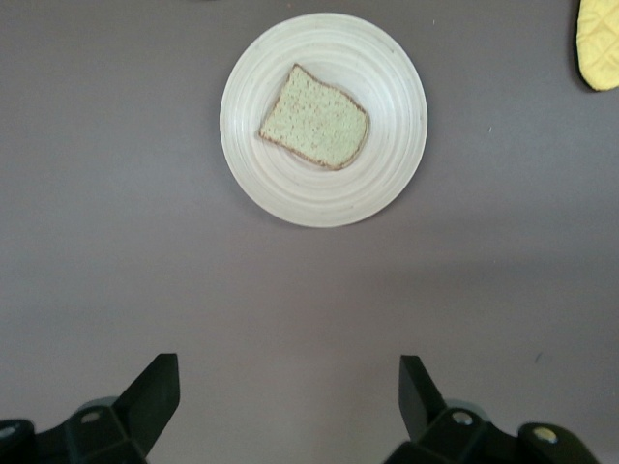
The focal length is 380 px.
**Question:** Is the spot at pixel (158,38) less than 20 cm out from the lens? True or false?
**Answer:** False

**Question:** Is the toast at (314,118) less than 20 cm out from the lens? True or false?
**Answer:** False

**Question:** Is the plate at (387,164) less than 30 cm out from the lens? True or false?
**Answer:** False

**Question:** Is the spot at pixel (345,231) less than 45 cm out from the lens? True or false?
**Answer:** False

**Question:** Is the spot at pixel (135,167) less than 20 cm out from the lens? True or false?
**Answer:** False

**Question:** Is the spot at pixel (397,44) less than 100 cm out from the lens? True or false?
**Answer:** True

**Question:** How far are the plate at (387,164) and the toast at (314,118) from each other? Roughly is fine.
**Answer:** 13 cm

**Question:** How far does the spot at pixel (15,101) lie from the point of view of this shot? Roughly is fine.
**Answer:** 59 cm

